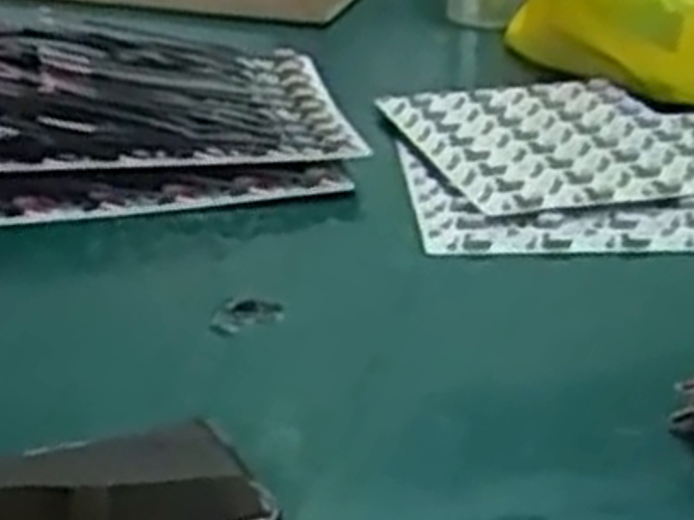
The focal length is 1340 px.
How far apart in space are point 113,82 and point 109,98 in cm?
2.8

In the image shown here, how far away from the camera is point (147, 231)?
0.70m

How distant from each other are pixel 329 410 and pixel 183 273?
0.371 ft

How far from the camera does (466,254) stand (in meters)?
0.67

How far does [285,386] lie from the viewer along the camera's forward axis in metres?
0.72

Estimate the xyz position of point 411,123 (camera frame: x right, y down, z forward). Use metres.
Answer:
(0.039, -0.083, 0.823)

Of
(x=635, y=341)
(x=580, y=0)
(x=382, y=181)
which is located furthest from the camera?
(x=580, y=0)

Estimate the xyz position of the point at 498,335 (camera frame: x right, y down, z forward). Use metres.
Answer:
(0.077, 0.038, 0.678)

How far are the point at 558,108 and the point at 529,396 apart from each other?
0.23 m

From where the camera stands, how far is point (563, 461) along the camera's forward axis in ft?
2.26

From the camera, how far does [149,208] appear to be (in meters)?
0.72

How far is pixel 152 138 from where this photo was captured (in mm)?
731

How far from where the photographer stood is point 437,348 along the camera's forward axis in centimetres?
68.6

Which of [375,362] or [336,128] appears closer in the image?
[375,362]

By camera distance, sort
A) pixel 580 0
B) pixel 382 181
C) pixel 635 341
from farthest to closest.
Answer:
1. pixel 580 0
2. pixel 382 181
3. pixel 635 341

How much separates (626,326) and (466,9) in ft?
1.67

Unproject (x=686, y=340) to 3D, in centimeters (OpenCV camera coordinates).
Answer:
(16.3, 3.9, 64.7)

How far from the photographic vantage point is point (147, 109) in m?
0.77

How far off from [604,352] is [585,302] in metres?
0.03

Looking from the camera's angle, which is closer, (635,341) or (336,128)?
(635,341)

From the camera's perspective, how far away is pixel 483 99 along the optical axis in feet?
2.74

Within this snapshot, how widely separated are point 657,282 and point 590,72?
0.27 m

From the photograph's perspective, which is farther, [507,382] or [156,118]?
[156,118]
